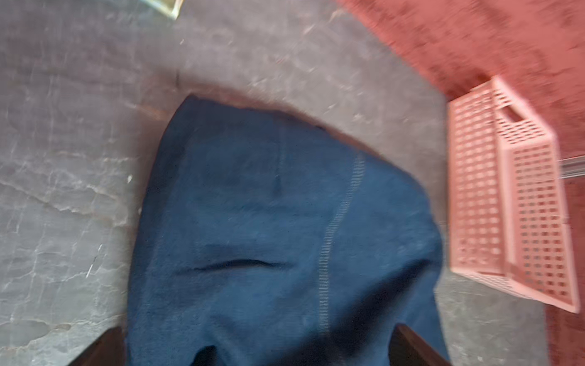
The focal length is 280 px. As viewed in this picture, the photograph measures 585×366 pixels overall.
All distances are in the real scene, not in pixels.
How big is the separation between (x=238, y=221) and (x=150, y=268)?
3.34 inches

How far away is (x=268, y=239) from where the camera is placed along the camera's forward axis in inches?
11.36

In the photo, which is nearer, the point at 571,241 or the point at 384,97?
the point at 384,97

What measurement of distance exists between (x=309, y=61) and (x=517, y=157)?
0.57 meters

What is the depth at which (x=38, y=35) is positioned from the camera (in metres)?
0.21

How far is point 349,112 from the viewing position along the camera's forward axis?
0.43 metres

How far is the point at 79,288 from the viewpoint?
0.660 ft

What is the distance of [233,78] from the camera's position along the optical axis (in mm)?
320

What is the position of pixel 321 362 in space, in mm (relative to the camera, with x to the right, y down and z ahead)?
(27, 171, 292)

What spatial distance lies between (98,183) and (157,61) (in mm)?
129

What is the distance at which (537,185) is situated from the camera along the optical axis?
25.79 inches

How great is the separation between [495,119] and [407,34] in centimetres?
20.1

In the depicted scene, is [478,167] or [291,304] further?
[478,167]

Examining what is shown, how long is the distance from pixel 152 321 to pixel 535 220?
737 mm

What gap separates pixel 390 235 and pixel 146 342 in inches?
12.04

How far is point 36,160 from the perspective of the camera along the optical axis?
19.6 centimetres

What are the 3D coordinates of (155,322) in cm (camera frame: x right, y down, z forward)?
(-10.4, 9.9, 20.0)

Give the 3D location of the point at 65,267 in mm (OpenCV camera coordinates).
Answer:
(-178, 62, 197)

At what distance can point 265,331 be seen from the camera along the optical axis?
28.7 cm

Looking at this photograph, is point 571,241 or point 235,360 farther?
point 571,241

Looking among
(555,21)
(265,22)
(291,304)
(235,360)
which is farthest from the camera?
(555,21)

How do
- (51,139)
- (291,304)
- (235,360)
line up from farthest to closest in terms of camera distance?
1. (291,304)
2. (235,360)
3. (51,139)

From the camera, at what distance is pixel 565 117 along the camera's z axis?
65.4 centimetres
